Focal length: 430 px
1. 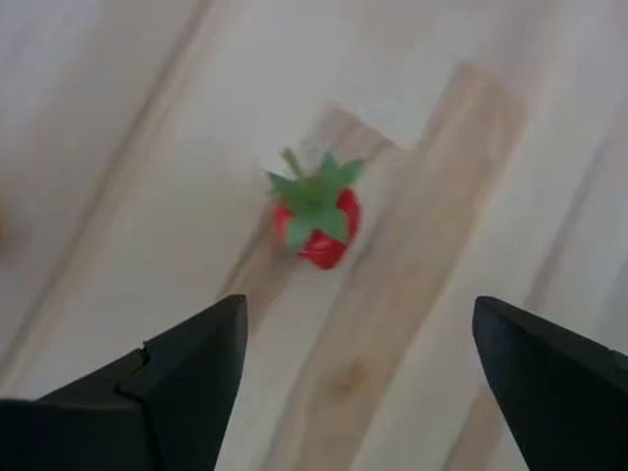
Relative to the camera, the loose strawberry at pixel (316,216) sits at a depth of 14.1cm.
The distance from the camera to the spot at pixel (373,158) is 17.6cm.
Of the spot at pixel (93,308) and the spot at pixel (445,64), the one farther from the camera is the spot at pixel (445,64).
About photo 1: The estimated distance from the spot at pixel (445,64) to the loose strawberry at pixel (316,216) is 9.5cm.
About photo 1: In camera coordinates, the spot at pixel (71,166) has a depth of 14.9cm.
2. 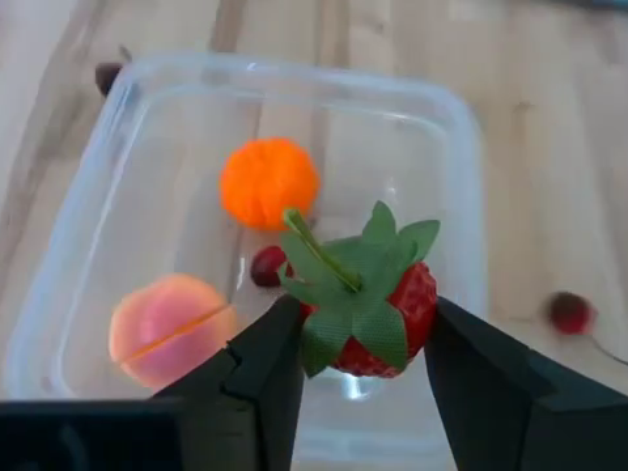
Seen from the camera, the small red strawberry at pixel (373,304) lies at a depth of 8.5cm.
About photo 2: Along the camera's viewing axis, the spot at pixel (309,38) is 30.8cm out.
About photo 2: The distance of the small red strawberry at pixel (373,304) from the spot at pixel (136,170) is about 21.4cm.
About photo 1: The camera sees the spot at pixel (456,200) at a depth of 18.7cm.
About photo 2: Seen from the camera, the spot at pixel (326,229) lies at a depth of 24.5cm.
